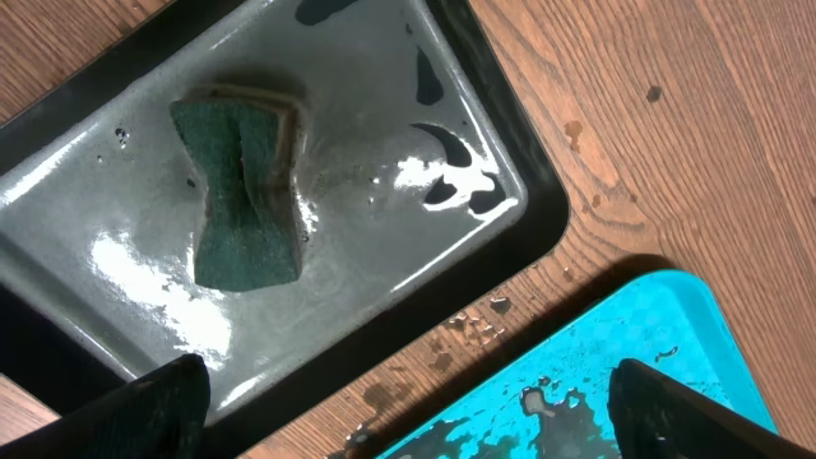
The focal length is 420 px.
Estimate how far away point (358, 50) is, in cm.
20.4
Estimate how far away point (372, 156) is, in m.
0.222
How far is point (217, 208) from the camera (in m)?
0.189
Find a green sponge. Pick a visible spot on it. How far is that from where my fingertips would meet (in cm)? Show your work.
Where the fingertips would meet: pixel (404, 377), depth ≈ 9.5 cm
Green sponge: pixel (233, 129), depth ≈ 17.8 cm
Ahead = object depth − fingertip depth = 17.8 − 9.5 = 8.3 cm
Right of the fingertips ≈ -7.5 cm
Down from the fingertips ≈ -7.8 cm
Total distance = √(ahead² + right² + down²) = √(8.3² + (-7.5)² + (-7.8)²) = 13.6 cm
